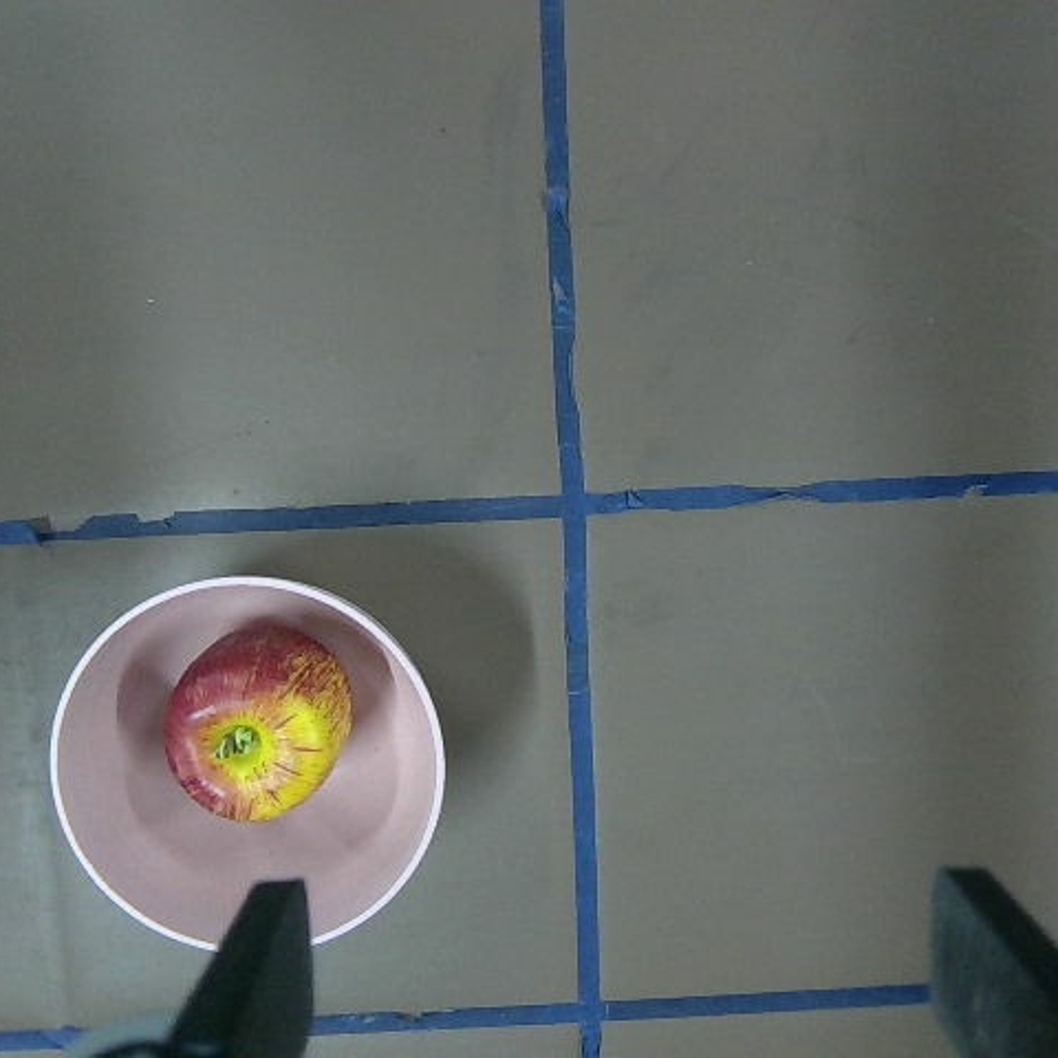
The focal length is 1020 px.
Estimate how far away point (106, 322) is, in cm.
43.3
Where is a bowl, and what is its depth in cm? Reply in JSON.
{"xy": [177, 865], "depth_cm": 42.3}
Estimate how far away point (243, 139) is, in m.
0.424
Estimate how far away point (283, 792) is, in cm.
39.9
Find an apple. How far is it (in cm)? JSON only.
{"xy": [261, 706], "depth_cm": 39.8}
